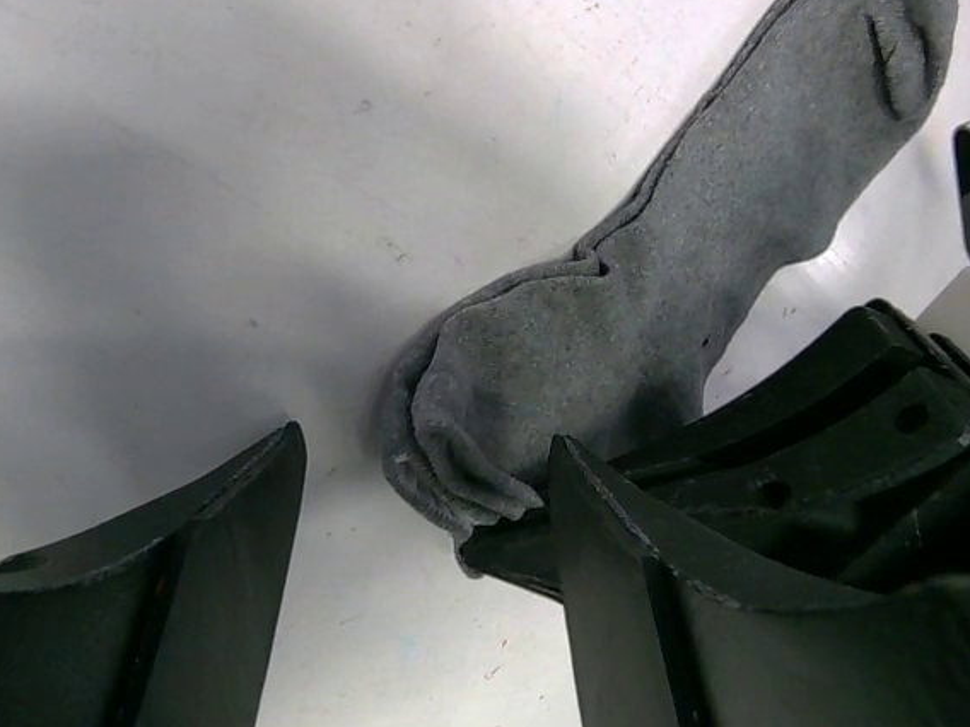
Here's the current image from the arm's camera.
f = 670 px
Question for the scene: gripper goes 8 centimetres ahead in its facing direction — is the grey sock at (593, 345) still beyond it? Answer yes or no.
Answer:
No
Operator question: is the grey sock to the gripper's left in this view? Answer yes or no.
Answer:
No
